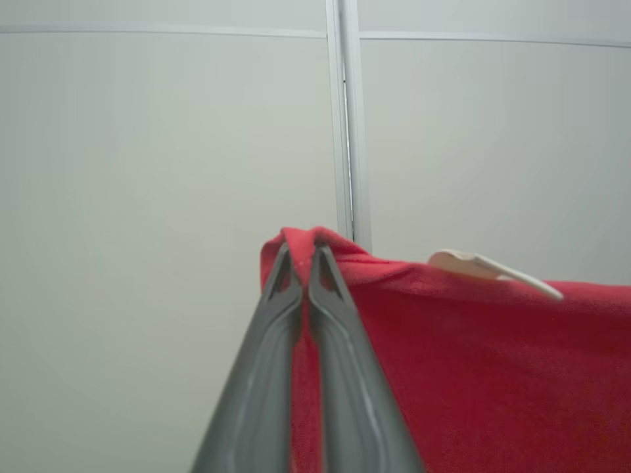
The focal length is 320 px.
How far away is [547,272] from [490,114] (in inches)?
14.83

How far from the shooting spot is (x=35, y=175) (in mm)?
608

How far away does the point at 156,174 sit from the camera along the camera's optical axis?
0.638 meters

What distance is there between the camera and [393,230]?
26.95 inches

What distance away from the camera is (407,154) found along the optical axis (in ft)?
2.278

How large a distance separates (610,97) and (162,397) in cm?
120.5

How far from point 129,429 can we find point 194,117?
24.39 inches

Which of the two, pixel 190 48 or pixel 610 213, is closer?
pixel 190 48

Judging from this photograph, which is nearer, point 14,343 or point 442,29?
point 14,343

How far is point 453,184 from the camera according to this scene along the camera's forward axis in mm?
701

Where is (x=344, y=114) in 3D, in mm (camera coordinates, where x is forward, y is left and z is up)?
(688, -63, 263)

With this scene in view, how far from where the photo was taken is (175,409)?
2.008 feet

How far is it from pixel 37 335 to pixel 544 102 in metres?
1.176

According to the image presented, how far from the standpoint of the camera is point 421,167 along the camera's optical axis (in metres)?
0.696

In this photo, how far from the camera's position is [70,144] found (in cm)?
61.9

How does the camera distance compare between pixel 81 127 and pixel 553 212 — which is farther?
pixel 553 212

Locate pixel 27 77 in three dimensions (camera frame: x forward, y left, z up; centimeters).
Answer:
(61.4, 58.5, 32.4)
